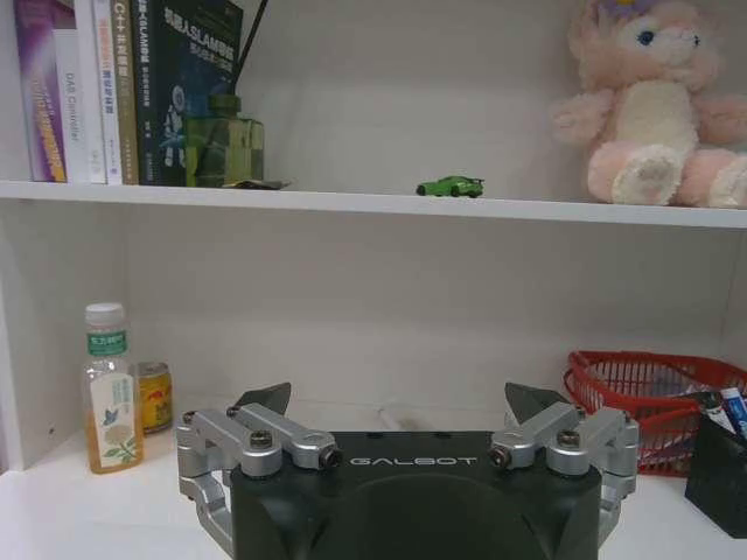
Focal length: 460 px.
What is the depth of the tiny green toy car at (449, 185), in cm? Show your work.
True size ≈ 7.6 cm
Opposite edges: (418, 185), (482, 187)
Size in pixels = √((482 − 418)² + (187 − 185)²) = 64 px
Distance from the camera = focal length × true size / size in pixels = 460 × 7.6 / 64 = 54.6 cm
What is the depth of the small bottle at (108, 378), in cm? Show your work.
True size ≈ 20.7 cm
Opposite edges: (101, 303), (118, 470)
Size in pixels = √((118 − 101)² + (470 − 303)²) = 168 px
Distance from the camera = focal length × true size / size in pixels = 460 × 20.7 / 168 = 56.7 cm
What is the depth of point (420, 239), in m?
0.72
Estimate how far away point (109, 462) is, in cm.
55.3
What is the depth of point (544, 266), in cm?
71.6
